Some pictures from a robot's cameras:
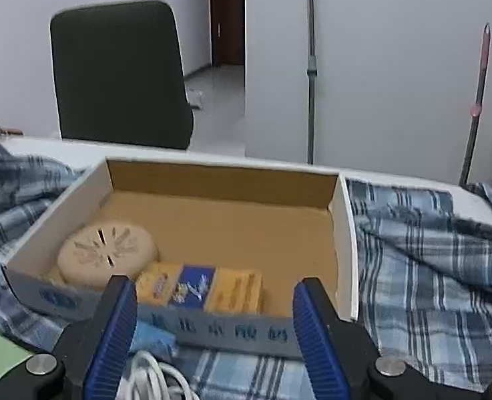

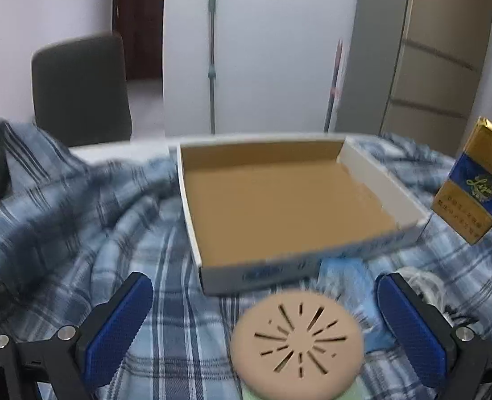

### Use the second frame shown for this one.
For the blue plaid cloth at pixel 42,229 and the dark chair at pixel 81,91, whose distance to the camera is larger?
the dark chair

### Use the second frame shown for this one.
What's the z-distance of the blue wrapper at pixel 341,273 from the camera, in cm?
19.8 cm

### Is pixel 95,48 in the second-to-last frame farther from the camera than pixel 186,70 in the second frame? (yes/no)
no

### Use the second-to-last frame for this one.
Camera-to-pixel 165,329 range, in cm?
25.0 cm

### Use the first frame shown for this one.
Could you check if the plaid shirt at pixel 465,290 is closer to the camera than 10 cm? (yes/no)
no

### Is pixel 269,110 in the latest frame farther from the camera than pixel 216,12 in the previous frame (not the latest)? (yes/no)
no

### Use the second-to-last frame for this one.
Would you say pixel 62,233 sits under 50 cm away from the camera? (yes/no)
yes

